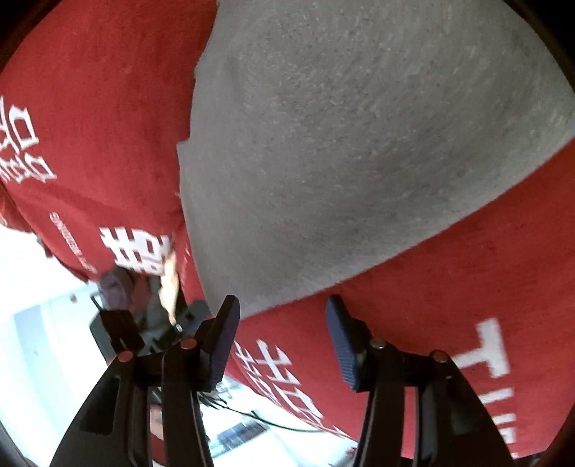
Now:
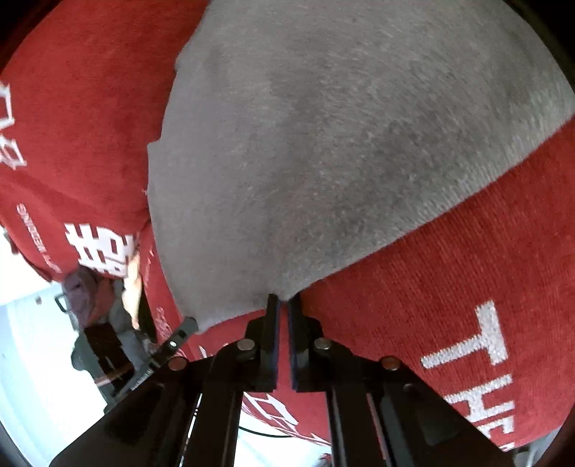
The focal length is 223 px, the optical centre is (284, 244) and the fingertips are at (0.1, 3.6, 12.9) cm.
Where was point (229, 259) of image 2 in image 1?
[253, 257]
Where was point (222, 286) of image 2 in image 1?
[246, 283]
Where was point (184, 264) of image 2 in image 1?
[213, 262]
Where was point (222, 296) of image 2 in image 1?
[247, 293]
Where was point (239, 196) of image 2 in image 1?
[259, 200]
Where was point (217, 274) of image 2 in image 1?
[242, 272]
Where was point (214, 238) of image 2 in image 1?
[239, 237]
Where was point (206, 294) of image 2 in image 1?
[233, 290]
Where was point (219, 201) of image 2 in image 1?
[242, 203]
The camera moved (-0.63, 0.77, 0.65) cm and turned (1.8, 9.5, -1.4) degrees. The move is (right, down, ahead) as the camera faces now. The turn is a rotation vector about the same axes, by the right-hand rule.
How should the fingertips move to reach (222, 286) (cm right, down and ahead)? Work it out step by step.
In image 1: (246, 283)
Lens distortion: too large to triangulate
Depth ≈ 16.1 cm
Right of the camera ≈ -4.7 cm
Down from the camera ≈ 3.2 cm
Offset = (right, down, depth) − fingertips = (-4.7, 3.2, 16.1) − (0.1, 3.6, 12.9) = (-4.8, -0.4, 3.2) cm
Between the fingers? no
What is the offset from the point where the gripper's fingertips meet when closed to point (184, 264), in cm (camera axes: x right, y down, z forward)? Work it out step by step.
In image 1: (213, 262)
Lens distortion: too large to triangulate
Depth ≈ 20.5 cm
Right of the camera ≈ -9.9 cm
Down from the camera ≈ 2.0 cm
Offset = (right, down, depth) − fingertips = (-9.9, 2.0, 20.5) − (0.1, 3.6, 12.9) = (-10.0, -1.6, 7.6) cm
Between the fingers? no
